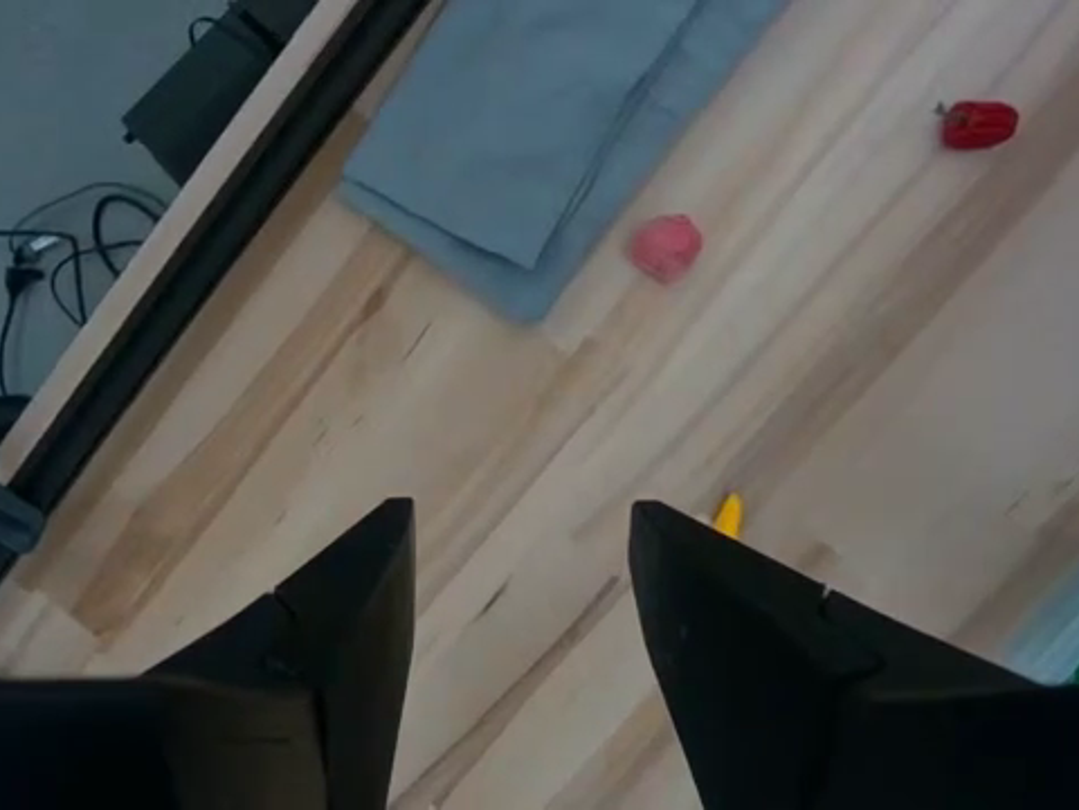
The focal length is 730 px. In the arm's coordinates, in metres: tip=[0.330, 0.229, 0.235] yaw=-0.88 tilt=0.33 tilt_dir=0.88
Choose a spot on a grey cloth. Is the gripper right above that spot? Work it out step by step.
Grey cloth: at (549, 97)
Spot straight below the gripper: (512, 436)
Gap right in the picture ≈ 0.017 m
Gap up in the picture ≈ 0.152 m
Picture right, in the arm's axes = (cos(yaw), sin(yaw)) = (cos(-0.88), sin(-0.88)) = (0.637, -0.771)
Picture up, in the arm's axes = (-sin(yaw), cos(yaw)) = (0.771, 0.637)
Move = gap right × picture right + gap up × picture up = 0.017 × (0.637, -0.771) + 0.152 × (0.771, 0.637) = (0.128, 0.084) m
New position = tip + move = (0.330, 0.229) + (0.128, 0.084) = (0.458, 0.313) m
Distance to move = √(0.128² + 0.084²) = 0.153 m
Lined up (within 0.02 m)? 0.153 ≥ 0.02, so no
